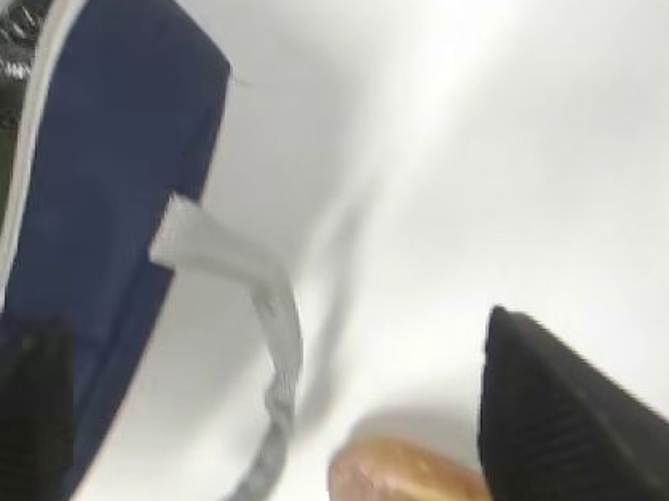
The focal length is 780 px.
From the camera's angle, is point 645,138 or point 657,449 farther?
point 645,138

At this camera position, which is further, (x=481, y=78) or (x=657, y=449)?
(x=481, y=78)

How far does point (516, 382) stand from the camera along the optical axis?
10.7cm

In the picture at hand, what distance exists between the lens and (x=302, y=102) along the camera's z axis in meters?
0.34

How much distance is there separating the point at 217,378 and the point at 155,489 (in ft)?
0.17

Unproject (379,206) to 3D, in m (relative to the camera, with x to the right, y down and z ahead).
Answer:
(0.019, -0.019, 0.331)

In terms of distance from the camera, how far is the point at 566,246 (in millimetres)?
314

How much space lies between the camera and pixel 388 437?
0.31 m

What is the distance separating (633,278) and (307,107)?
0.15 meters

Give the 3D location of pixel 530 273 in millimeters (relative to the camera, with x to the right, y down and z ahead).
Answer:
(77, 9, 316)

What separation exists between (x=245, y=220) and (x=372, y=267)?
0.06 m

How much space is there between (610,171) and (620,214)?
0.057 feet

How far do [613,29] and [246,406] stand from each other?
0.705ft

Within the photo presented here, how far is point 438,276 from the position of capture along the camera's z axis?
32.3 centimetres

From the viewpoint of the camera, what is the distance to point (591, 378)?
100 mm

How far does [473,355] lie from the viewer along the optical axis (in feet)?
1.04

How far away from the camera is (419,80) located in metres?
0.34

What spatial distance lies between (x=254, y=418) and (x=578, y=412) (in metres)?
0.25

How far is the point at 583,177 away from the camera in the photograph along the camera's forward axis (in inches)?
12.46

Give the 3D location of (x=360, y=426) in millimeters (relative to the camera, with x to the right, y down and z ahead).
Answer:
(10, 71, 322)
